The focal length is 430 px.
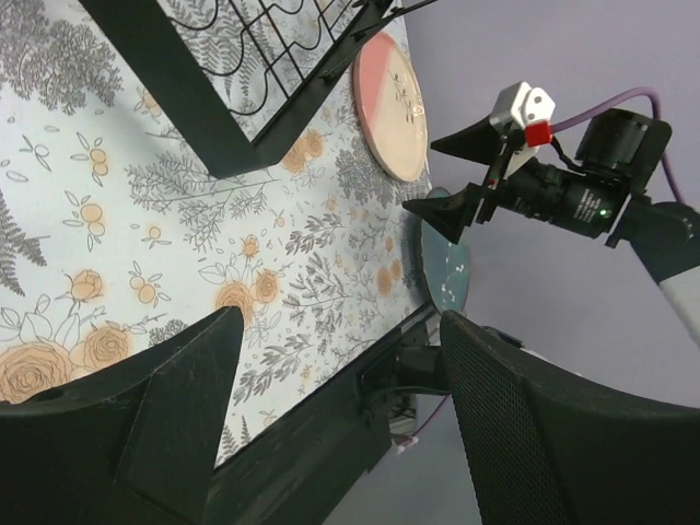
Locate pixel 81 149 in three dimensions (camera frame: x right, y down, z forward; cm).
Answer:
(-15.6, -7.1, 25.6)

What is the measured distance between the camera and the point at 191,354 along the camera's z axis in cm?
10.4

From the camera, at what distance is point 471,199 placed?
1.329ft

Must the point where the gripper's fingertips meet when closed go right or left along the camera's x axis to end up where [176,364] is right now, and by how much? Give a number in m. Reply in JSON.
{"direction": "left", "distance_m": 0.035}

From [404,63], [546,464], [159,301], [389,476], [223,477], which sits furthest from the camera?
[404,63]

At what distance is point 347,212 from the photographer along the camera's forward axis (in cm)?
50.2

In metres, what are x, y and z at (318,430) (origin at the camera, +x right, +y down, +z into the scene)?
(-0.022, 0.162, 0.424)

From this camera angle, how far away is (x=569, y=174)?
1.390 ft

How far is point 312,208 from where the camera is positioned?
445 millimetres

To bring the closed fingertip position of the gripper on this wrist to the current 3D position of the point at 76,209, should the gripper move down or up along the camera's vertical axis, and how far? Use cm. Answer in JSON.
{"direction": "up", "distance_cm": 5.2}

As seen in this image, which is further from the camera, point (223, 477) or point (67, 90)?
point (223, 477)

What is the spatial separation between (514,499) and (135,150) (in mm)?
292

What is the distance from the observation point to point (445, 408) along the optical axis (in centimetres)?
69.8

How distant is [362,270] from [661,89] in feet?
1.605

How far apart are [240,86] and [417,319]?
1.343ft

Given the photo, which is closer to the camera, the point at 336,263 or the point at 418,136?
the point at 336,263

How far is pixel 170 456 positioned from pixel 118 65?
0.279 m

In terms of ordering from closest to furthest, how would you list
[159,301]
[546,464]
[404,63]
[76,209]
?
[546,464] < [76,209] < [159,301] < [404,63]

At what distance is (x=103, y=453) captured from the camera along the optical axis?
2.61 inches

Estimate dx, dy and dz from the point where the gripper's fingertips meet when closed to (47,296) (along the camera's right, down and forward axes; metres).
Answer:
(-0.160, -0.001, 0.084)

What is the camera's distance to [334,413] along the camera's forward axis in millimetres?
448

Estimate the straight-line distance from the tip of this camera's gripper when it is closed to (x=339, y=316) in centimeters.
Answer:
32.3

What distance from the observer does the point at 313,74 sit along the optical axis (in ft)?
1.359

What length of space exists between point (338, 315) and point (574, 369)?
0.493 metres

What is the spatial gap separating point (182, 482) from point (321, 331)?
344 millimetres

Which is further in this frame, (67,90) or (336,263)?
(336,263)

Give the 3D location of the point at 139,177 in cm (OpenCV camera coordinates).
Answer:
(-13.5, -5.9, 28.6)
